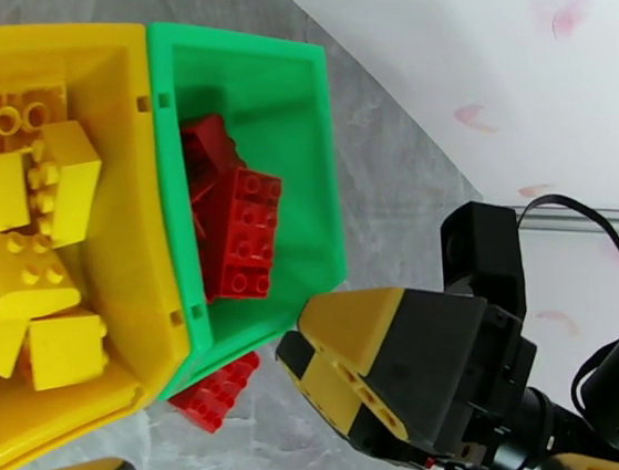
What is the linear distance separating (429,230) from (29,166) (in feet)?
1.528

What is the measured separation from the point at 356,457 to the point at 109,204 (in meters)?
0.380

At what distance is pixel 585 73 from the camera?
344 mm

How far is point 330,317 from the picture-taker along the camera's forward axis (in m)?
0.175

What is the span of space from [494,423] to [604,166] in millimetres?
478

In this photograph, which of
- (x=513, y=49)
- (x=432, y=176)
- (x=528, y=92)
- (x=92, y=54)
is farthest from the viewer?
(x=432, y=176)

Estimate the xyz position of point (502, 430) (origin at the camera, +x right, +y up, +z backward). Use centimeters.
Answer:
(7.9, -8.1, -16.8)

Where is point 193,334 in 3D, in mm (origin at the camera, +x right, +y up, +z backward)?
(-50, -42, -193)

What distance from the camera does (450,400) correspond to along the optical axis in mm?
154

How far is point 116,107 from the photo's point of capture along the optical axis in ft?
0.571

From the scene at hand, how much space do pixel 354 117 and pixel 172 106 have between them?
27.0cm

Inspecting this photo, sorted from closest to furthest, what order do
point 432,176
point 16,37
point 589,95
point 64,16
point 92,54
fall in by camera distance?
1. point 16,37
2. point 92,54
3. point 64,16
4. point 589,95
5. point 432,176

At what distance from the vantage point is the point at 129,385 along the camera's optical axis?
0.205 meters

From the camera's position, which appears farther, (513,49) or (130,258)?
(513,49)

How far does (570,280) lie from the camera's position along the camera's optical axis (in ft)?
2.162

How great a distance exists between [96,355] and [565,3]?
378mm

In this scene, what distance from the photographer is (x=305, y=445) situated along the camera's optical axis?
382mm

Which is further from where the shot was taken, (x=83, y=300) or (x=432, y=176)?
(x=432, y=176)

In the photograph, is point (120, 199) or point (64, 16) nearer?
point (120, 199)

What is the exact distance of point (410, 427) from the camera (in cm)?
15.2

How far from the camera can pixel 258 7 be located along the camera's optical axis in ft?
1.057

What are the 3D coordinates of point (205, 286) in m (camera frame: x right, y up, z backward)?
(-0.053, -0.026, -0.234)

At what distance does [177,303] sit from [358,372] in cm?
8.1
